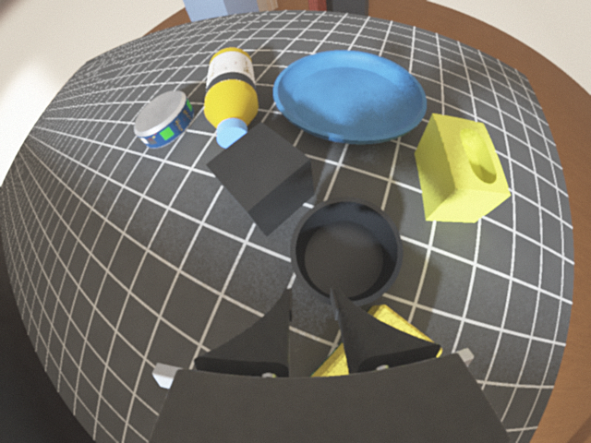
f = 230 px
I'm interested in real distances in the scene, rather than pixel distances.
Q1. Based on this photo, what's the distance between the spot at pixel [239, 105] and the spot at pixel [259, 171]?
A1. 9.5 centimetres.

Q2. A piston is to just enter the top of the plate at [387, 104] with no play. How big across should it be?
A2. 16.9 centimetres.

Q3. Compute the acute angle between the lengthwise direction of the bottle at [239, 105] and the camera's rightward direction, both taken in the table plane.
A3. 79 degrees.

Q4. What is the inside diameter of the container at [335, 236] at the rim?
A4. 7.2 centimetres.

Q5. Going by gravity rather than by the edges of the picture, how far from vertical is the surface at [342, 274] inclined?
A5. 90 degrees.

